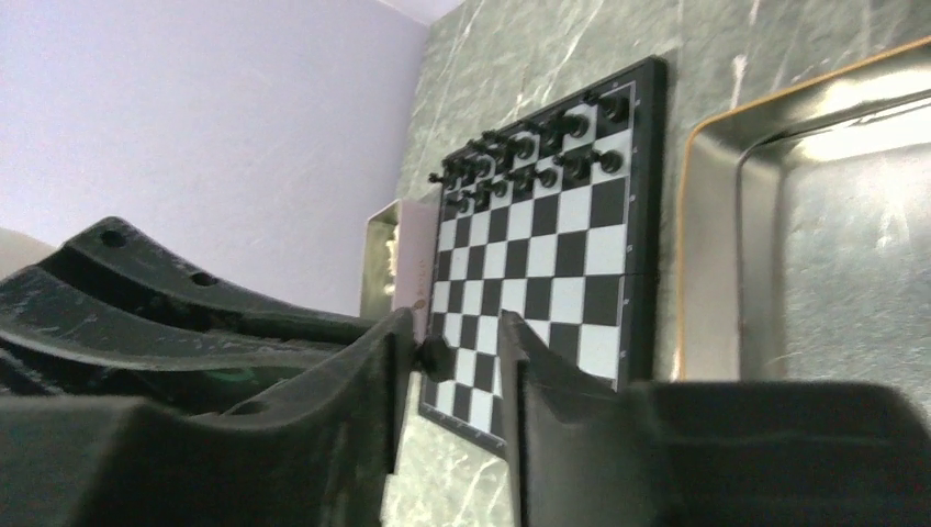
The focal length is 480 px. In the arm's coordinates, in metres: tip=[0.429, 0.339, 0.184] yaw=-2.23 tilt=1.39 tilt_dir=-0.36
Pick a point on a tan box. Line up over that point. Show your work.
Tan box: at (402, 224)
Where the gripper would land: (754, 363)
Gap right in the image ≈ -0.329 m
Gap up in the image ≈ 0.190 m
Image right, in the arm's axes = (cos(yaw), sin(yaw)) = (cos(-2.23), sin(-2.23)) = (-0.612, -0.790)
Image up, in the arm's axes = (-sin(yaw), cos(yaw)) = (0.790, -0.612)
Move = gap right * image right + gap up * image up = -0.329 * (-0.612, -0.790) + 0.190 * (0.790, -0.612) = (0.351, 0.144) m
Target = tip + move = (0.429, 0.339) + (0.351, 0.144) = (0.780, 0.483) m
Distance to move = sqrt(0.351^2 + 0.144^2) = 0.379 m
Already lined up (within 0.02 m)? 0.379 >= 0.02, so no
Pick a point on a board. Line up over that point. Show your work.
Board: at (548, 233)
Where the gripper would land: (754, 363)
Gap right in the image ≈ -0.126 m
Gap up in the image ≈ 0.111 m
Image right, in the arm's axes = (cos(yaw), sin(yaw)) = (cos(-2.23), sin(-2.23)) = (-0.612, -0.790)
Image up, in the arm's axes = (-sin(yaw), cos(yaw)) = (0.790, -0.612)
Move = gap right * image right + gap up * image up = -0.126 * (-0.612, -0.790) + 0.111 * (0.790, -0.612) = (0.165, 0.032) m
Target = tip + move = (0.429, 0.339) + (0.165, 0.032) = (0.594, 0.371) m
Distance to move = sqrt(0.165^2 + 0.032^2) = 0.168 m
Already lined up (within 0.02 m)? 0.168 >= 0.02, so no
